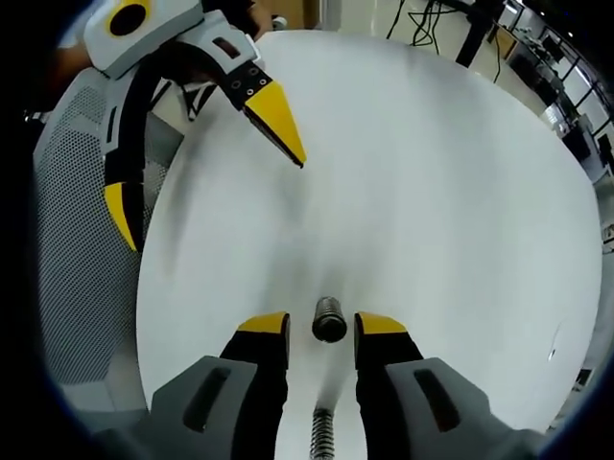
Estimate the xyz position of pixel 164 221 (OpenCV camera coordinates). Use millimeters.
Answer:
(-146, -5, 159)

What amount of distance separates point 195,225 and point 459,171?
25.0 centimetres

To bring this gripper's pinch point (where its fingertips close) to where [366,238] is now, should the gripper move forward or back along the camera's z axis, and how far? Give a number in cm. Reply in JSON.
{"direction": "forward", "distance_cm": 2.0}

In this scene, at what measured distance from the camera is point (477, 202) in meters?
0.15

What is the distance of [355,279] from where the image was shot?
13.8 cm

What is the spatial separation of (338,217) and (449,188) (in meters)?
0.11

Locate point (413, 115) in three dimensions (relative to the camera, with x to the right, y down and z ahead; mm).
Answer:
(104, -119, 174)

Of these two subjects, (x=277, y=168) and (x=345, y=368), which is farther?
(x=277, y=168)

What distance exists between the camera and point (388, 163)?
0.525ft

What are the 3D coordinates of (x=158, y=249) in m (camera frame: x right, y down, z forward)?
(-0.150, 0.021, 0.153)

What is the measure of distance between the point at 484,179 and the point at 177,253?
1.010 feet

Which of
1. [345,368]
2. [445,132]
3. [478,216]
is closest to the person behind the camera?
[345,368]

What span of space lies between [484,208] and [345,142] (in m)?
0.15

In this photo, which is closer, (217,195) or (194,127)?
(217,195)

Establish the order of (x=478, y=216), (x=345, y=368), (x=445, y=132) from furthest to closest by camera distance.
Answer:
(x=445, y=132) → (x=478, y=216) → (x=345, y=368)

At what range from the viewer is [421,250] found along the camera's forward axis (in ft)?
0.46

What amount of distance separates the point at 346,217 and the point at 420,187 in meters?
0.07

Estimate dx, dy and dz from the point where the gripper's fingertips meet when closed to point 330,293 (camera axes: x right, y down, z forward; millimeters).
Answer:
(7, -15, 11)

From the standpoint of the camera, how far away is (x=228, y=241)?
15.0cm

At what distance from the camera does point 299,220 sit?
15.1cm

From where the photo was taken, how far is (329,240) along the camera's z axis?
0.15 metres

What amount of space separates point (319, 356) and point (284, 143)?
0.459 ft

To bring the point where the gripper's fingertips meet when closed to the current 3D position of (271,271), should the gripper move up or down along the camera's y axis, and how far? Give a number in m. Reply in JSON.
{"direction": "up", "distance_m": 0.030}

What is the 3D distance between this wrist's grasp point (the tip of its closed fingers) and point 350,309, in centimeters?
2.3

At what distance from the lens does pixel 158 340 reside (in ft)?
0.43

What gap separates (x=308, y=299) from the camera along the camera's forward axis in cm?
13.6
